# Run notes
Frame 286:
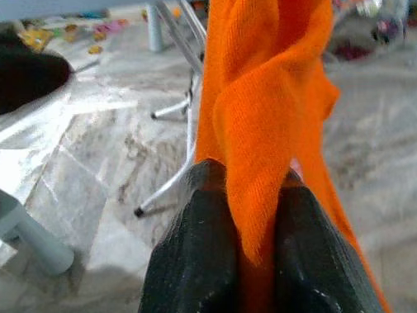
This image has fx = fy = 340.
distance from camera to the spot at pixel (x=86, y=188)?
The depth is 121.5cm.
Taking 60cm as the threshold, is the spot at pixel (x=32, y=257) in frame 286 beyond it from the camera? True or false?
True.
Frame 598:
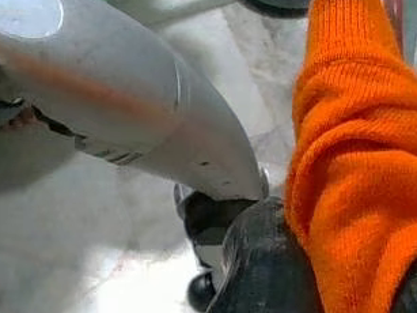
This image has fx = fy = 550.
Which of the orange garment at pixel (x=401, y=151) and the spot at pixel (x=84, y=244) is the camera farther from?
It would be the spot at pixel (x=84, y=244).
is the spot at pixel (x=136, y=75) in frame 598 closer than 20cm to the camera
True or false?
False.
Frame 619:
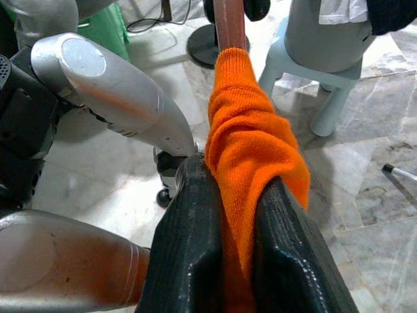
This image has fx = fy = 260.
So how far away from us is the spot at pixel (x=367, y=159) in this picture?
About 96.0cm.
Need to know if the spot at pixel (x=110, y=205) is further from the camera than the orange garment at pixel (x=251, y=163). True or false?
True.
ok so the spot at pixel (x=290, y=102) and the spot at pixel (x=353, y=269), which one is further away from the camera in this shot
My answer is the spot at pixel (x=290, y=102).
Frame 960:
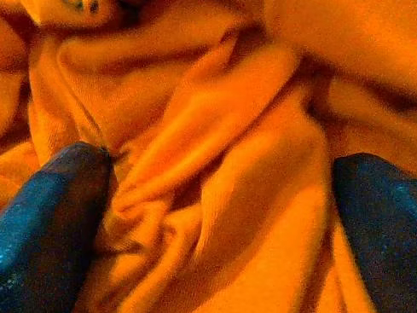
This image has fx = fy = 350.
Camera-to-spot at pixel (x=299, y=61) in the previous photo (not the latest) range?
79.7cm from the camera.
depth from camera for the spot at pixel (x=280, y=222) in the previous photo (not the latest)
The spot at pixel (x=280, y=222) in the previous photo (not the latest) sits about 6.0cm away.
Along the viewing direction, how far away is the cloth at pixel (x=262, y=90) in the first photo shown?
Somewhere near 6.9cm.
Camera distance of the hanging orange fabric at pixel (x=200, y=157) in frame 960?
Somewhere near 8.3cm.
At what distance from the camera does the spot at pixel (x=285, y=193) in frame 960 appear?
Around 8.8cm.
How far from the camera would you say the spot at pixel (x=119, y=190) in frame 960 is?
It's 7.9cm away.
